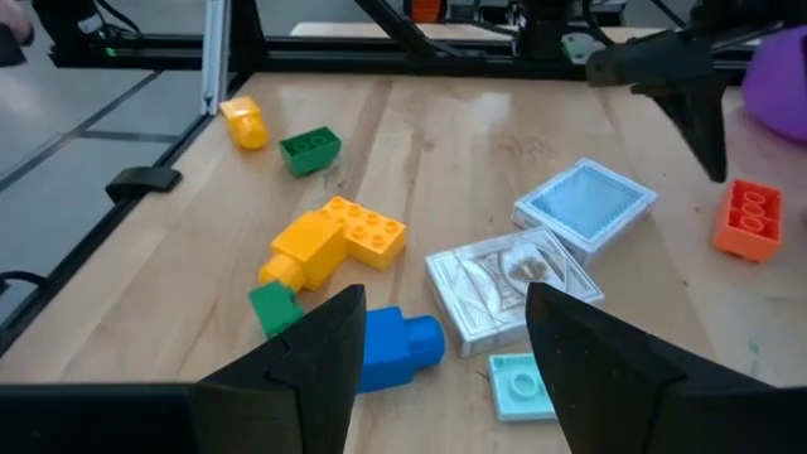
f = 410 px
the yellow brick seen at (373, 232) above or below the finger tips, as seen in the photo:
above
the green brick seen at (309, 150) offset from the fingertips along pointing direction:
26 cm
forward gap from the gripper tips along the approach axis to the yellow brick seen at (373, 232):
17 cm
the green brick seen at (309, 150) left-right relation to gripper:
left
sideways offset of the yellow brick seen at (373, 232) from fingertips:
left by 3 cm
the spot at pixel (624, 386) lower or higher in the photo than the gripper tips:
lower
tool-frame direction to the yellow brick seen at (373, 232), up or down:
down
